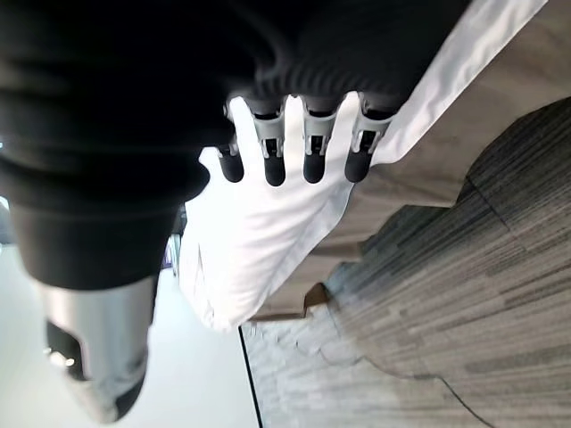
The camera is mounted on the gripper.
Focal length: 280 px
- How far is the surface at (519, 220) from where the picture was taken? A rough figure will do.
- 57cm
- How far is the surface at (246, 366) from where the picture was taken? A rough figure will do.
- 211cm
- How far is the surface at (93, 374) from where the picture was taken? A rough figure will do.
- 8cm
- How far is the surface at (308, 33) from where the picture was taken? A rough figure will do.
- 6cm
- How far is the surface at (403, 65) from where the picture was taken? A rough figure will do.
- 9cm
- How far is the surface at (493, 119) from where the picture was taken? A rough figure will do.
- 37cm
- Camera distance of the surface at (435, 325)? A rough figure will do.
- 77cm
